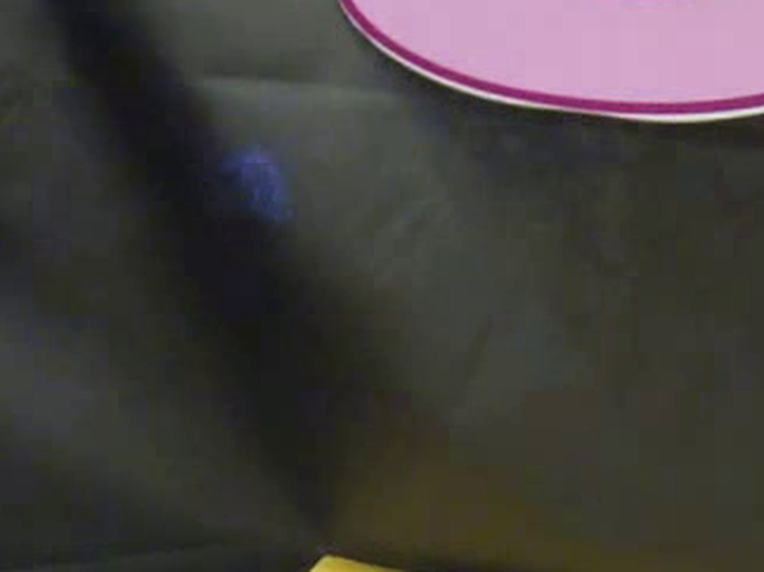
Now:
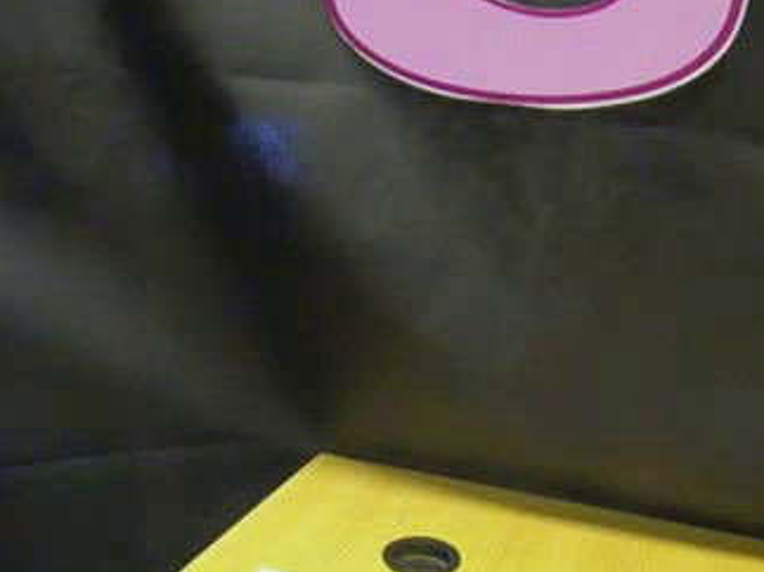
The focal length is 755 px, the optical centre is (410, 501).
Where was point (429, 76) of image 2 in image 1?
[478, 77]
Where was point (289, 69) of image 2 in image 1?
[283, 68]
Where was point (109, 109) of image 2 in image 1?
[51, 124]
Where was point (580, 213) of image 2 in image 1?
[676, 262]
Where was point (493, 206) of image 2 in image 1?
[559, 251]
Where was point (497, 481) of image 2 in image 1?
out of view
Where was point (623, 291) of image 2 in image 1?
[726, 365]
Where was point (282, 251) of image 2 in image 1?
[276, 308]
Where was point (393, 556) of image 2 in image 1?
out of view
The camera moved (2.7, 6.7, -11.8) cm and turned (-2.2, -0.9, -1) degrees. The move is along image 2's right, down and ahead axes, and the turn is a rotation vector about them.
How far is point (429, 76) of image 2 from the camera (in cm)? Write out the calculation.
In image 1: (478, 77)
Lens distortion: too large to triangulate
Estimated depth: about 41.4 cm
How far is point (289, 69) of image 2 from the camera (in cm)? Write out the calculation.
In image 1: (283, 68)
Lens distortion: too large to triangulate
Estimated depth: about 43.2 cm
